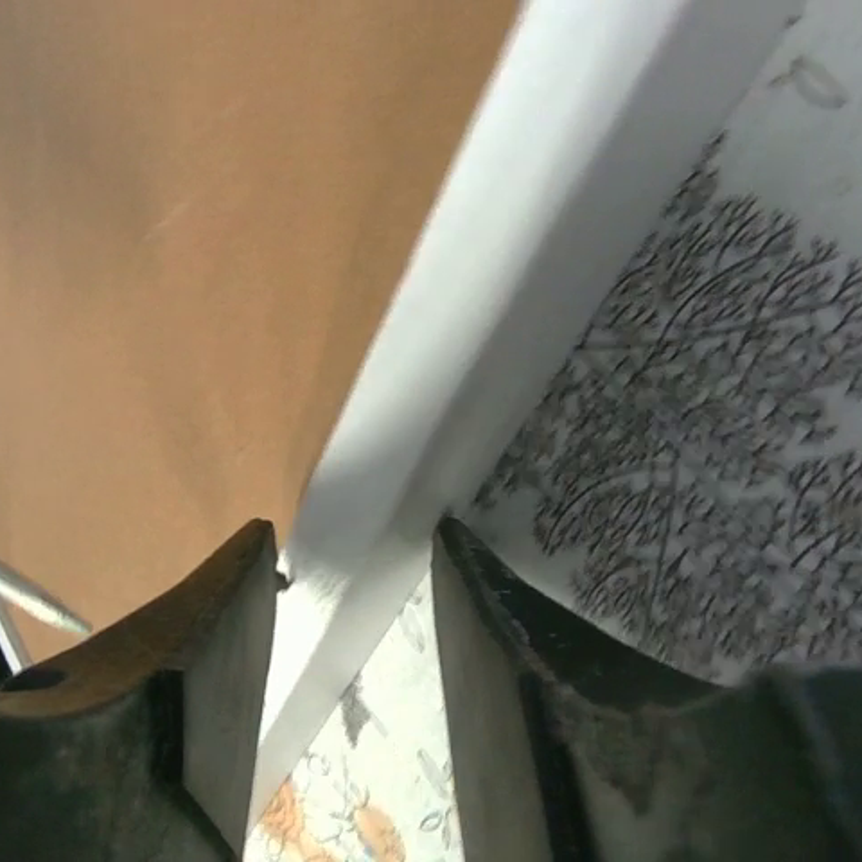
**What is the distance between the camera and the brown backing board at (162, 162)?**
182 mm

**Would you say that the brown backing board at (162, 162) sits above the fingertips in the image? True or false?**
true

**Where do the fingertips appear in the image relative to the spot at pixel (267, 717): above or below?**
above

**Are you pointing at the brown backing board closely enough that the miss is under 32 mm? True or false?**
false

